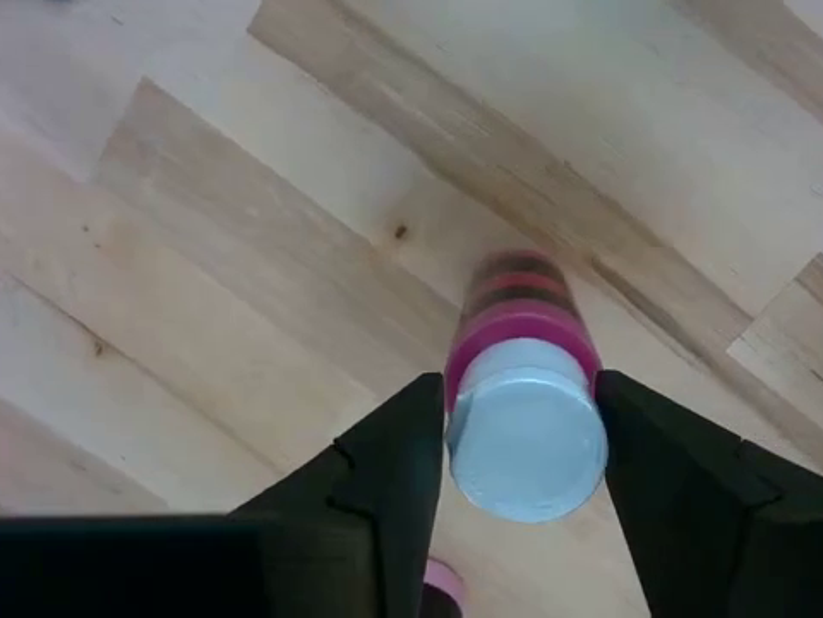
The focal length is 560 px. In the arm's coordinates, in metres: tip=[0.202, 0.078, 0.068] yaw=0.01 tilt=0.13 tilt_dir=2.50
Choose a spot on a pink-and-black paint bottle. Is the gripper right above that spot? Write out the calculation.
Pink-and-black paint bottle: at (523, 387)
Going straight down, the gripper lands at: (532, 402)
Offset right in the image ≈ -0.001 m
Offset up in the image ≈ 0.011 m
Image right, in the arm's axes = (cos(yaw), sin(yaw)) = (cos(0.01), sin(0.01)) = (1.000, 0.010)
Image up, in the arm's axes = (-sin(yaw), cos(yaw)) = (-0.010, 1.000)
Move = offset right × image right + offset up × image up = -0.001 × (1.000, 0.010) + 0.011 × (-0.010, 1.000) = (-0.001, 0.011) m
Goal = tip + move = (0.202, 0.078) + (-0.001, 0.011) = (0.201, 0.089) m
Distance to move = √((-0.001)² + 0.011²) = 0.011 m
Lined up (within 0.02 m)? 0.011 < 0.02, so yes
